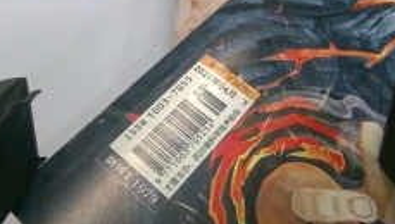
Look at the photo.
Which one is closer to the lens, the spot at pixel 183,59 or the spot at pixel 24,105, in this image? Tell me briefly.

Pretty sure it's the spot at pixel 24,105.

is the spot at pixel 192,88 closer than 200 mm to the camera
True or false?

true

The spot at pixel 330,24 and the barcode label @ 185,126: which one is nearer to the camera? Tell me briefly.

The barcode label @ 185,126.

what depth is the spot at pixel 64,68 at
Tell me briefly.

Estimated at 139 mm.

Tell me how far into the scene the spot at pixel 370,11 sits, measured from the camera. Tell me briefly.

I'd say 129 mm.

